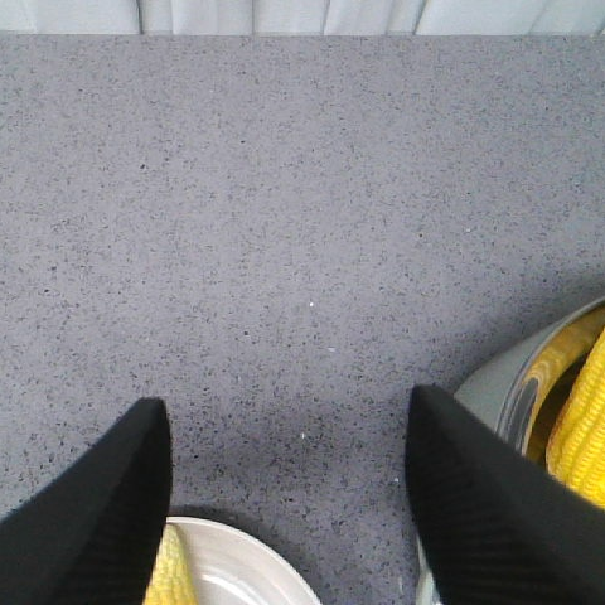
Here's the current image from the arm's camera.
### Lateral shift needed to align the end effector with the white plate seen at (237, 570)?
0.9 inches to the left.

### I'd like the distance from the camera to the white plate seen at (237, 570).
Approx. 14.2 inches.

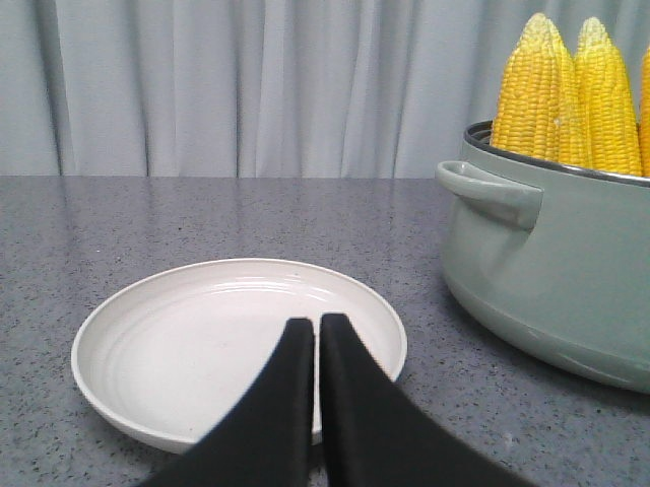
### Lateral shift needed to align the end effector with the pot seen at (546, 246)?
5.4 inches to the right.

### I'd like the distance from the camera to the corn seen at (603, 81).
Approx. 16.1 inches.

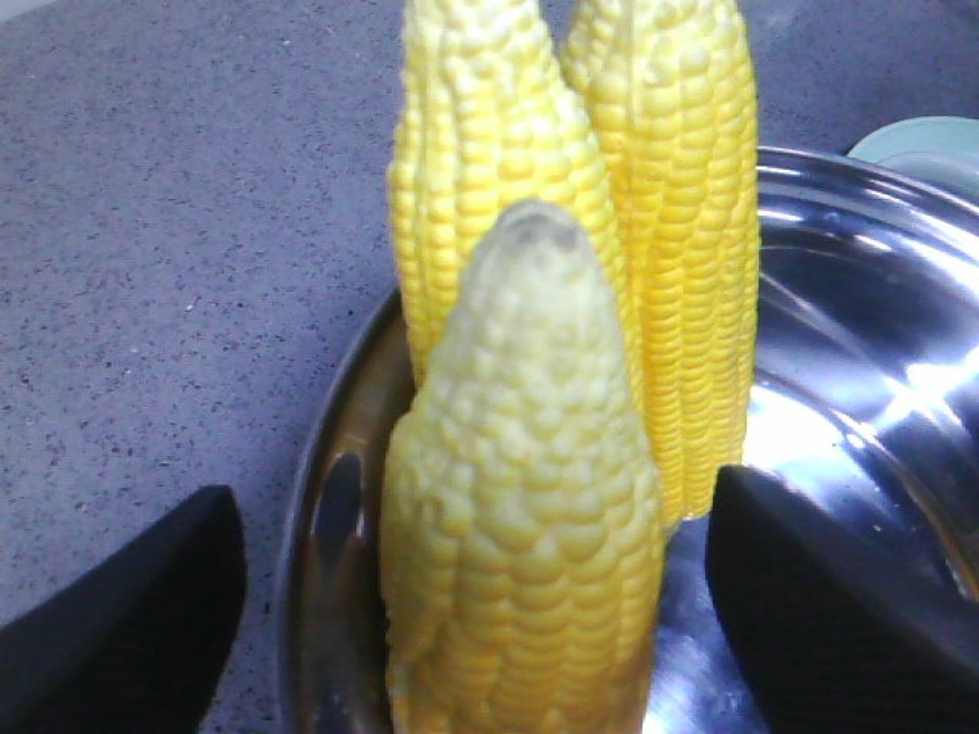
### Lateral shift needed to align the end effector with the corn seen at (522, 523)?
0.2 inches to the right.

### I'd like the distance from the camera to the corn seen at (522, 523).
Approx. 3.7 inches.

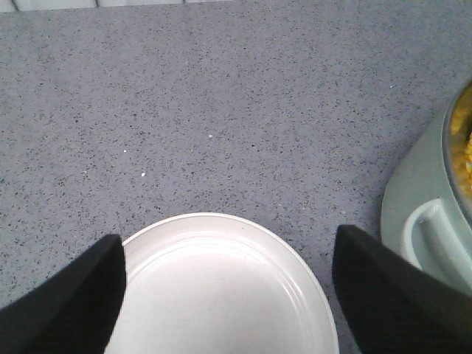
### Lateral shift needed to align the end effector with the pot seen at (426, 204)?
4.7 inches to the right.

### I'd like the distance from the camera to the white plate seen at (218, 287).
Approx. 12.1 inches.

